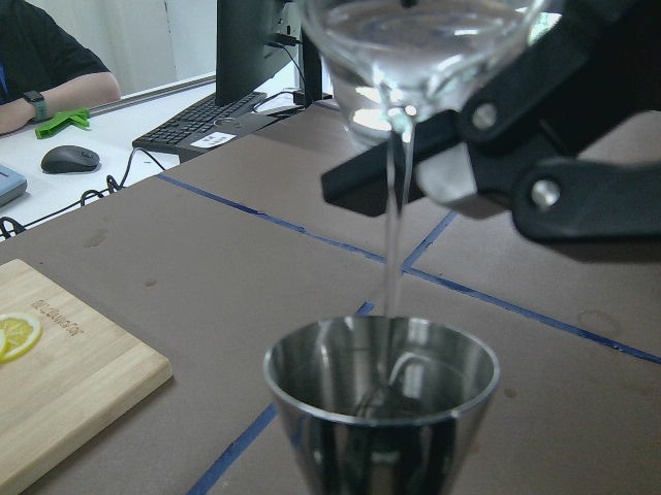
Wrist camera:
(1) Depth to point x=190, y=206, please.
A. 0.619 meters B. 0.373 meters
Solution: A
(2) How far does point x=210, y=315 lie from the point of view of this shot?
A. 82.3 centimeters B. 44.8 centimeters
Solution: B
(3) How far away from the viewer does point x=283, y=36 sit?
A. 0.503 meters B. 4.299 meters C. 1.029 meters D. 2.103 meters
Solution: C
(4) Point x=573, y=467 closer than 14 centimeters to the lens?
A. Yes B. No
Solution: B
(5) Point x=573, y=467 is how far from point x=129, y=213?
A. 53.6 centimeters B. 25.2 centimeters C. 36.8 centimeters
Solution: A
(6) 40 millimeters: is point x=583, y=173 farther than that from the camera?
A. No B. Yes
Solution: B
